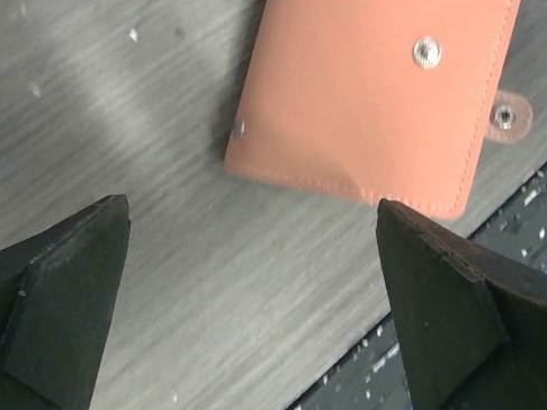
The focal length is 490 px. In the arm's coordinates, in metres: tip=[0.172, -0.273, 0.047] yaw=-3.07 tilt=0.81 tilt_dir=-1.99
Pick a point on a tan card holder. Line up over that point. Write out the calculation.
Tan card holder: at (370, 109)
Going straight down, the gripper lands at: (209, 185)
Offset right in the image ~ 0.042 m
Offset up in the image ~ 0.029 m
Image right, in the arm's axes = (cos(yaw), sin(yaw)) = (cos(-3.07), sin(-3.07)) = (-0.997, -0.072)
Image up, in the arm's axes = (-sin(yaw), cos(yaw)) = (0.072, -0.997)
Move = offset right * image right + offset up * image up = 0.042 * (-0.997, -0.072) + 0.029 * (0.072, -0.997) = (-0.040, -0.032) m
New position = tip + move = (0.172, -0.273) + (-0.040, -0.032) = (0.132, -0.305) m
Length of the move = sqrt((-0.040)**2 + (-0.032)**2) = 0.051 m
Lined up already (within 0.02 m)? 0.051 >= 0.02, so no
